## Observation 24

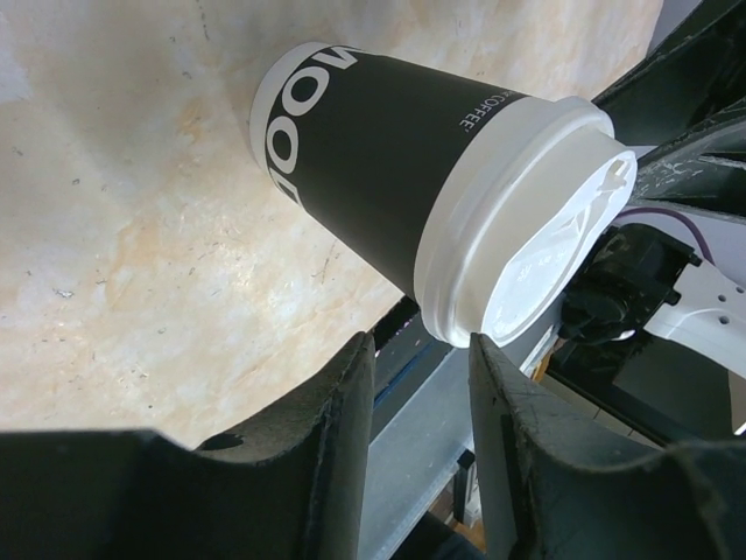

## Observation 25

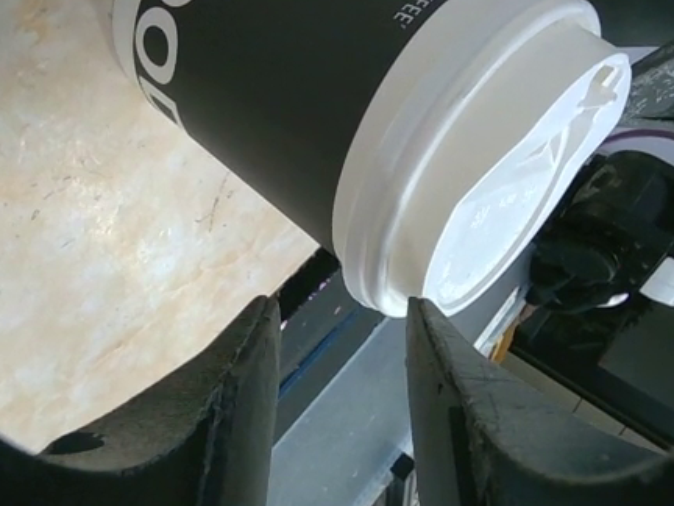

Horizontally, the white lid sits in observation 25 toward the right.
